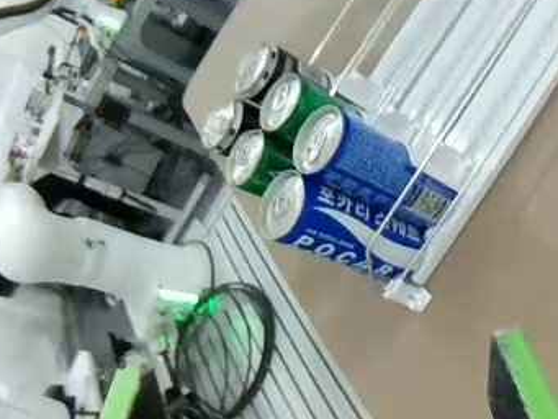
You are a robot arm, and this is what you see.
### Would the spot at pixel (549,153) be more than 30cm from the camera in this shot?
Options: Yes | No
Yes

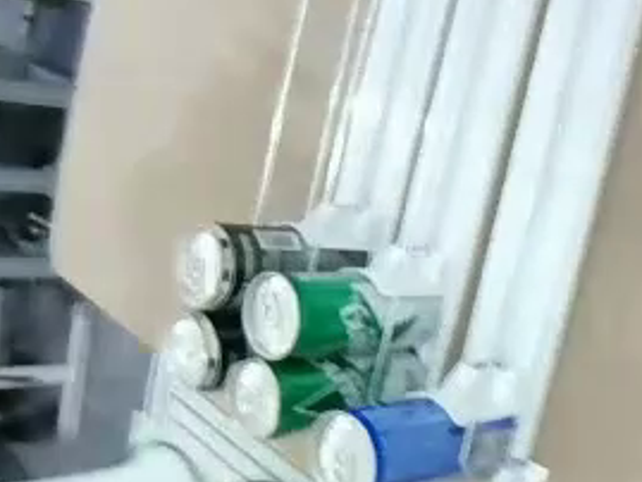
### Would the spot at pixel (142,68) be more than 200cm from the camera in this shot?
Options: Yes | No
No

